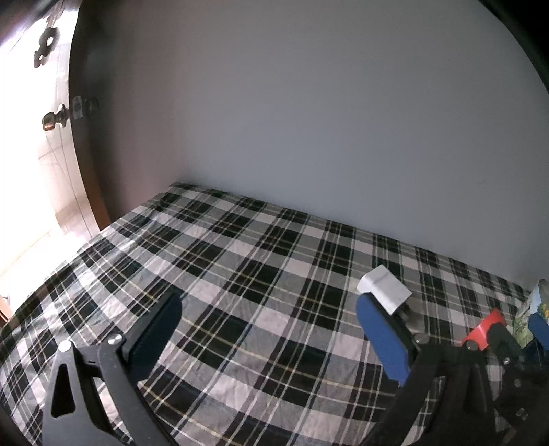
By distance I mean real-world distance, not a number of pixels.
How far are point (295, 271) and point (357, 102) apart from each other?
215 millimetres

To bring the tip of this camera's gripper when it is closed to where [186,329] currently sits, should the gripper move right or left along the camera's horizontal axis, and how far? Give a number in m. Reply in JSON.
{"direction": "left", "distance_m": 0.066}

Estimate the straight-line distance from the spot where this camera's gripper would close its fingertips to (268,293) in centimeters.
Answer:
6.1

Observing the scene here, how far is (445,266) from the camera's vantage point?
22.5cm

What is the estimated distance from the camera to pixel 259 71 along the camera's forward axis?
0.225 metres

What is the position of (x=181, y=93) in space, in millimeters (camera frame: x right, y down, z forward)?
(-151, -246, 284)

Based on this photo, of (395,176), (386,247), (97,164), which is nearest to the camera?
(395,176)

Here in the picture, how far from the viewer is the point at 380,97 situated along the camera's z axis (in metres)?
0.186

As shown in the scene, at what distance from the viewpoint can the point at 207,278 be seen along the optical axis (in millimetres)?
198

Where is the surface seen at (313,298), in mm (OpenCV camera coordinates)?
(42, 59, 186)

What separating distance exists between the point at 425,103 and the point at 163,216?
0.385m

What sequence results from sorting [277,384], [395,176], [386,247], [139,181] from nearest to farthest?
[277,384]
[395,176]
[386,247]
[139,181]

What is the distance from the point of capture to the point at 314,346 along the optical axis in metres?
0.147

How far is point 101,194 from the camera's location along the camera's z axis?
1.304 ft

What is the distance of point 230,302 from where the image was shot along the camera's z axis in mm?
177

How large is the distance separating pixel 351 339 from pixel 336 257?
103mm

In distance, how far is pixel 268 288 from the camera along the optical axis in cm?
19.4

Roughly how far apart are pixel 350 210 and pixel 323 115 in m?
0.136

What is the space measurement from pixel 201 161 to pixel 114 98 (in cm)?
34.7

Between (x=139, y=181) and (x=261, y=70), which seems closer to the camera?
(x=261, y=70)

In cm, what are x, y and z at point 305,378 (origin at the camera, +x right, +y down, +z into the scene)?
(2.7, 10.3, 12.4)

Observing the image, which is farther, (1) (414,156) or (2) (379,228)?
(2) (379,228)

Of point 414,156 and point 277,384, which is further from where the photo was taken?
point 414,156

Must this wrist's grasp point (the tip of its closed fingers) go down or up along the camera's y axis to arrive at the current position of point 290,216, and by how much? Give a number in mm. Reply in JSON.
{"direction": "up", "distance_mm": 61}

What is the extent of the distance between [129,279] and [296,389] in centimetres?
18.9

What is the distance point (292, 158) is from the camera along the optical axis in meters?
0.279

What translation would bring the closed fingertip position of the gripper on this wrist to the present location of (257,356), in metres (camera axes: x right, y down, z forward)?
(-0.008, 0.056, 0.007)
